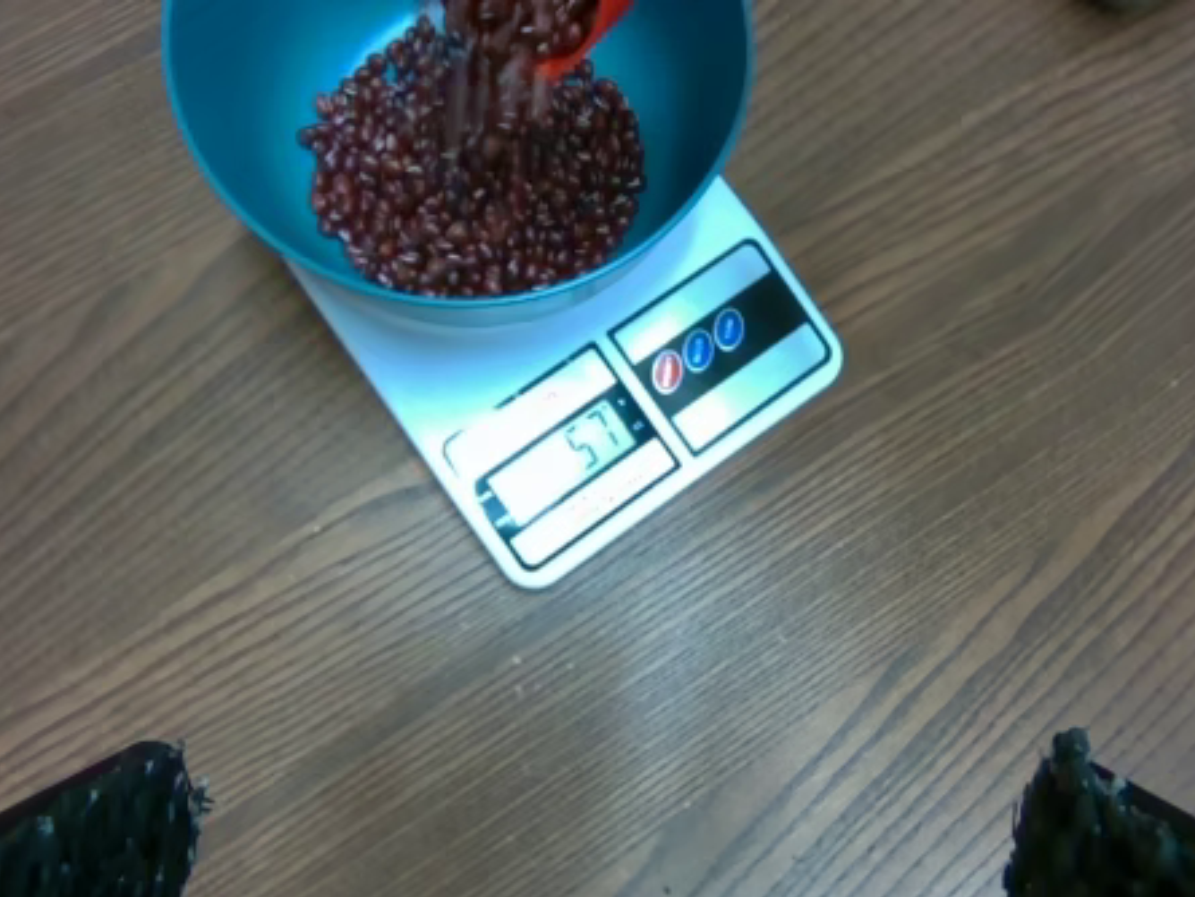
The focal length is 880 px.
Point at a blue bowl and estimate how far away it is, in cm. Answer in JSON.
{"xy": [256, 52], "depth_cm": 27.7}
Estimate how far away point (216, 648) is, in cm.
31.0
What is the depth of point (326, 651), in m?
0.313
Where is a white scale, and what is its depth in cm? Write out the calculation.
Position in the image: (573, 412)
Edges: (410, 435), (740, 205)
Apparent span = sqrt((740 - 410)^2 + (435 - 205)^2) = 402 px
Actual span: about 15.0 cm
Distance = focal length * actual span / apparent span = 880 * 15.0 / 402 = 32.8 cm
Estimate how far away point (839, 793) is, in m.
0.318
